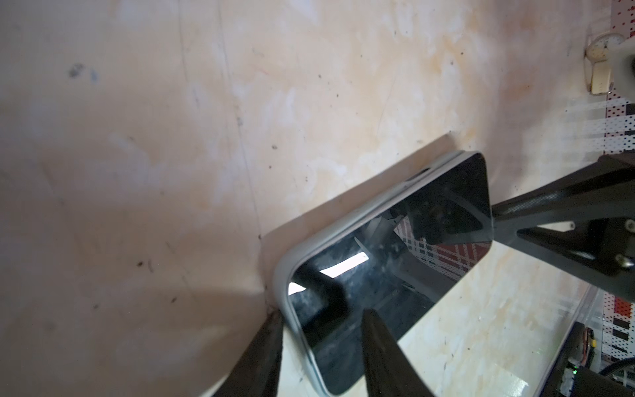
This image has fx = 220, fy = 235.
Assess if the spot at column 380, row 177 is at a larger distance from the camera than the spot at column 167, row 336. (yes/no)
yes
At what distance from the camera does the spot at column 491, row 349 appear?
0.219 metres
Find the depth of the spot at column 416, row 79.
0.130 metres
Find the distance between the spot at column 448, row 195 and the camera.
0.135 metres
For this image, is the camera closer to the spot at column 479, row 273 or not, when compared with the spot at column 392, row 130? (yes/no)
no
